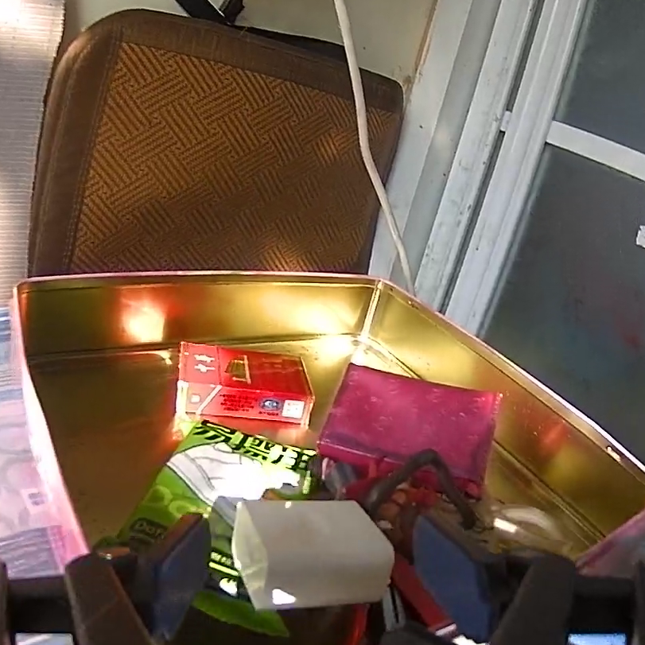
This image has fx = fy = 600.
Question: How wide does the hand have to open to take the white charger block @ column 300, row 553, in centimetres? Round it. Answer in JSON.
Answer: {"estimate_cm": 6}

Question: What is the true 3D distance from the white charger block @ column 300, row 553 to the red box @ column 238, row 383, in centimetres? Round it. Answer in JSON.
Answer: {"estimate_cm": 19}

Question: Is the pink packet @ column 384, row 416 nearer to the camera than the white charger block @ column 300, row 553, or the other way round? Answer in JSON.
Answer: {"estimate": "white charger block"}

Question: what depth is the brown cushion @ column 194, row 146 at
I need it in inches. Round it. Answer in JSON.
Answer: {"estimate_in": 16}

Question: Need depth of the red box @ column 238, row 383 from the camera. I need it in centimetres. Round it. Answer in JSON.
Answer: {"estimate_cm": 38}

